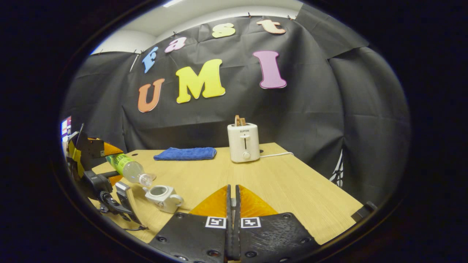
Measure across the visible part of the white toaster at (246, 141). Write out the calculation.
True size: about 12.5 cm
Endpoints: (228, 143), (258, 141)
Size in the image = sqrt((258 - 228)^2 + (143 - 141)^2) = 30 px
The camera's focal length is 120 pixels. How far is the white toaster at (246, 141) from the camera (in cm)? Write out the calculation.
Distance = focal length * true size / size in the image = 120 * 12.5 / 30 = 50.0 cm
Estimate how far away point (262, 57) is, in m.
0.547
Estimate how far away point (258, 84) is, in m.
0.624
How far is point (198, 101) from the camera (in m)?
0.747
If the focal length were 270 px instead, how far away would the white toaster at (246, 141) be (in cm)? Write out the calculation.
Distance = focal length * true size / size in the image = 270 * 12.5 / 30 = 112.5 cm
